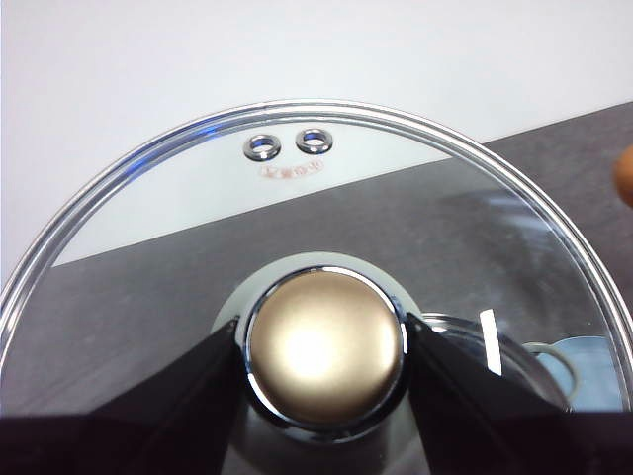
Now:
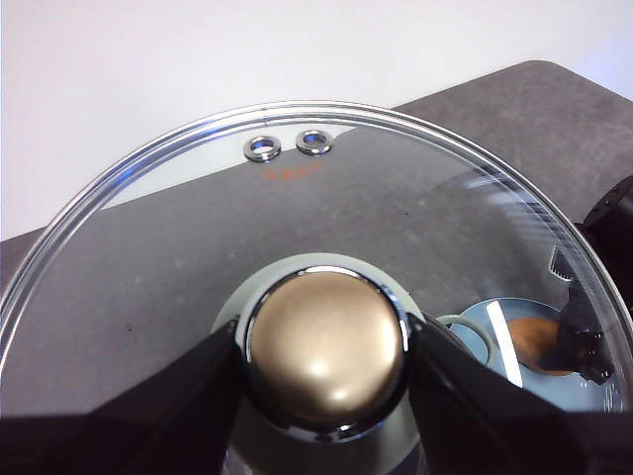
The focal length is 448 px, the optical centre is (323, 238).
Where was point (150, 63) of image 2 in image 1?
[267, 95]
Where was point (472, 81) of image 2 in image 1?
[572, 119]
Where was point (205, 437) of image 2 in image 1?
on the gripper
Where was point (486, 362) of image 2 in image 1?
[570, 394]
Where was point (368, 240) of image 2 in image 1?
[453, 265]
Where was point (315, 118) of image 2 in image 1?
moved
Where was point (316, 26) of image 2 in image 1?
[416, 64]
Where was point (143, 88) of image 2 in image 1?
hidden
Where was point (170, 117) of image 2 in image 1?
hidden
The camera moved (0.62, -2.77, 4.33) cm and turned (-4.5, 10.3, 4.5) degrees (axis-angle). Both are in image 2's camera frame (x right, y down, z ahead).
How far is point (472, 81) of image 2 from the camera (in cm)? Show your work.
Same point in image 1: (572, 119)
Lens distortion: small
Without the rotation = (572, 119) rotated by (4.5, -10.3, -4.5) degrees = (469, 76)
Disparity in y = 76 − 81 = -5 px, too small to triangulate
Depth by eye ≈ 104.7 cm
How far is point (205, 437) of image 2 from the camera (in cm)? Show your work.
Same point in image 1: it moves with the camera, so can't triangulate
Depth by eye ≈ 9.5 cm
